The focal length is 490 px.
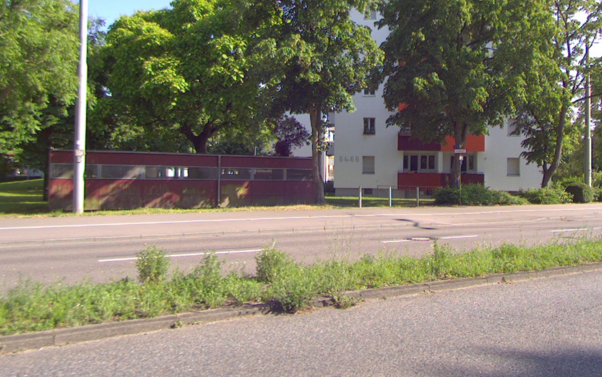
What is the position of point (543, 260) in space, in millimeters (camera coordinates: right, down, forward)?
(3696, 1043, 7351)

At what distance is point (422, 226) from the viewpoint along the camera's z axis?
45.2ft

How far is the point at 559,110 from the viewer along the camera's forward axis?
26.4 meters

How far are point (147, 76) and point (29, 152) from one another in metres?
7.78

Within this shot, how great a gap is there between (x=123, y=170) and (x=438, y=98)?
15.3 m

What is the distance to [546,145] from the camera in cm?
2736

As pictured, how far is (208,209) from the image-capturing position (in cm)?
1637

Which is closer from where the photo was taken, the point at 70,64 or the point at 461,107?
the point at 70,64

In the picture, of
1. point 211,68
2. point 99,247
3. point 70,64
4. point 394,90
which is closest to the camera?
point 99,247

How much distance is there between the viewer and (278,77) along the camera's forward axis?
2010 centimetres

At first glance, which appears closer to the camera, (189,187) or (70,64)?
(70,64)

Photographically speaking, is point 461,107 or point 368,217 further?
point 461,107

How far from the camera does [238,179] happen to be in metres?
21.7

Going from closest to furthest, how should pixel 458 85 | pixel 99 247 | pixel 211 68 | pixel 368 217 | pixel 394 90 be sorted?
pixel 99 247, pixel 368 217, pixel 458 85, pixel 394 90, pixel 211 68

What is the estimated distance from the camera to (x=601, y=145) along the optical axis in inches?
2044

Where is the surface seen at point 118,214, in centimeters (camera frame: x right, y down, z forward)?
(-525, 71, 1446)

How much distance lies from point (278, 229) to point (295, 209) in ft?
15.5

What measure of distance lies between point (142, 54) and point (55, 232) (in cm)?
1738

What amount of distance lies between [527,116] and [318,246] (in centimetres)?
2862

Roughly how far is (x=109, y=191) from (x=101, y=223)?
737 centimetres

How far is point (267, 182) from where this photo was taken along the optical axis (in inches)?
877

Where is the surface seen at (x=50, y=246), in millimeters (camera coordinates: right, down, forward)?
(-4532, 994, 9163)

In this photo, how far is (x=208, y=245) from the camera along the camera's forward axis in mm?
9535
